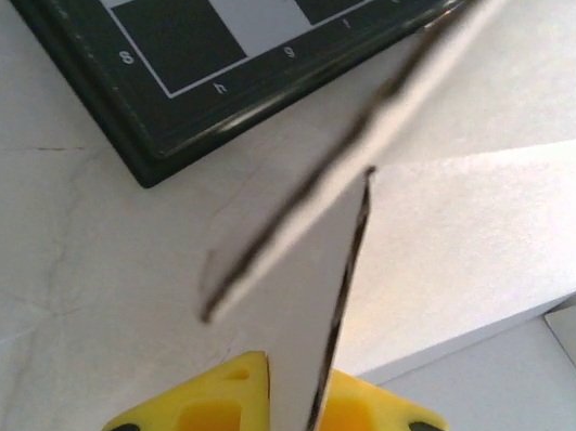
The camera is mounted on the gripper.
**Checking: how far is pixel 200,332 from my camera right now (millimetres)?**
It's about 183 millimetres away.

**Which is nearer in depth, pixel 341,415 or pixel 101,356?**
Pixel 341,415, by the look of it.

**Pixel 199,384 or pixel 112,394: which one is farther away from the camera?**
I'd go with pixel 112,394.

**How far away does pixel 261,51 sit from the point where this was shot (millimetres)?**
Depth: 182 millimetres.

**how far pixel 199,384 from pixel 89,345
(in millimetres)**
approx 110 millimetres

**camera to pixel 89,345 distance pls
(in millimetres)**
Depth: 163 millimetres.

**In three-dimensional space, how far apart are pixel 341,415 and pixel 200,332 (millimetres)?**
Close to 122 millimetres.

